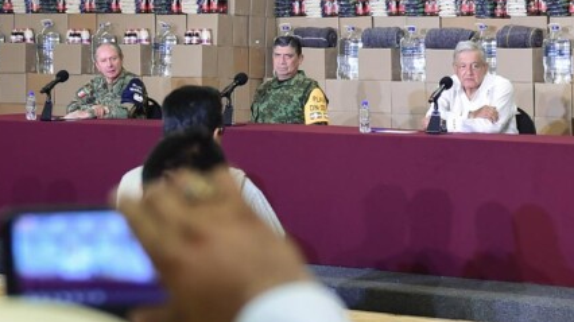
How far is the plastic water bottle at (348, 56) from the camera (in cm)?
988.3
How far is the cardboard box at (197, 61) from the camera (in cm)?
1019.5
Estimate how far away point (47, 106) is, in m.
8.37
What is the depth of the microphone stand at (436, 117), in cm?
719.9
